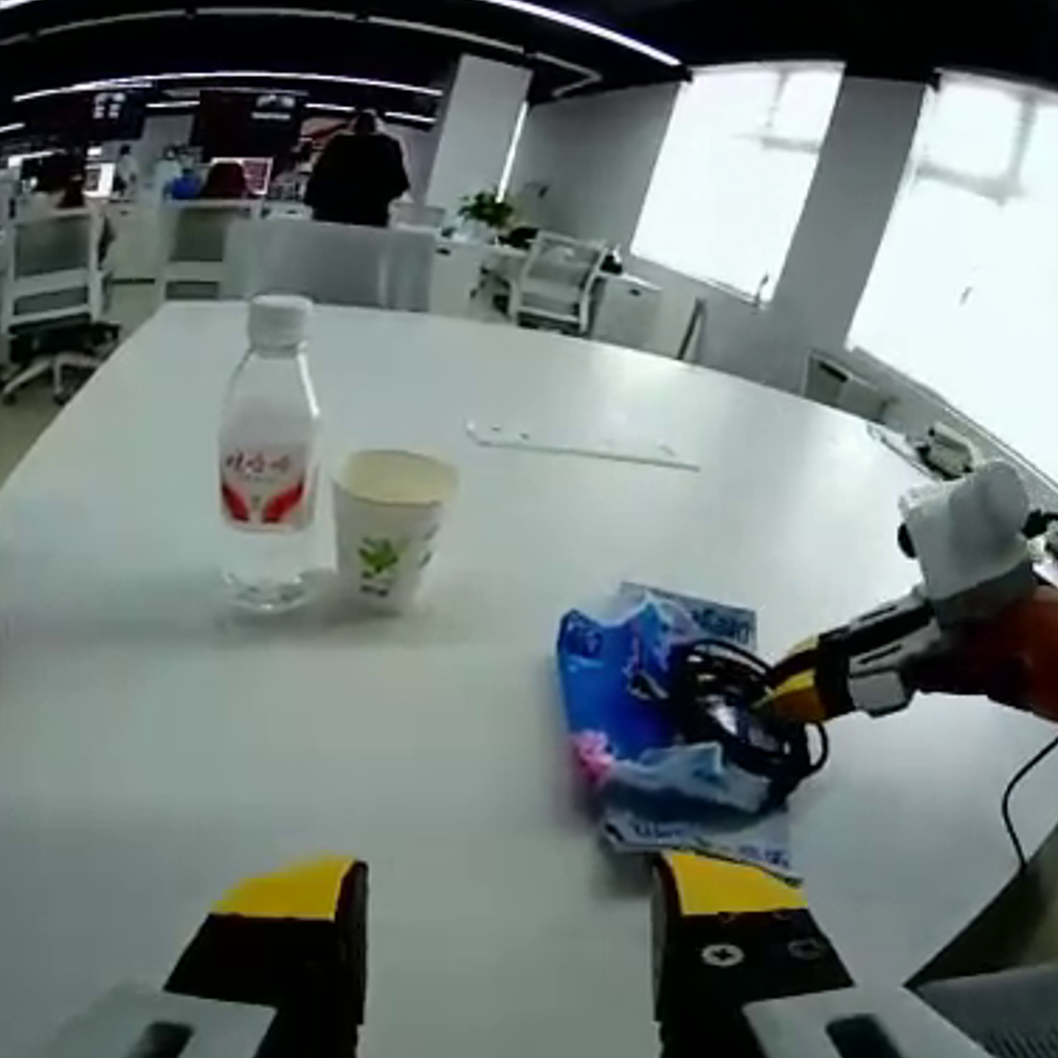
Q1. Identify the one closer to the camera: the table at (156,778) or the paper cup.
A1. the table

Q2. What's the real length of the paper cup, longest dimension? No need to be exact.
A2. 9 centimeters

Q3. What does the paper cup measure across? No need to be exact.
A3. 6 centimeters

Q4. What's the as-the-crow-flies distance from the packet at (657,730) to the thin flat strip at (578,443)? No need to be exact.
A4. 43 centimeters

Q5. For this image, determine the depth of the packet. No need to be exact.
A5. 30 centimeters

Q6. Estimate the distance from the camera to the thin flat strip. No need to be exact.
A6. 65 centimeters

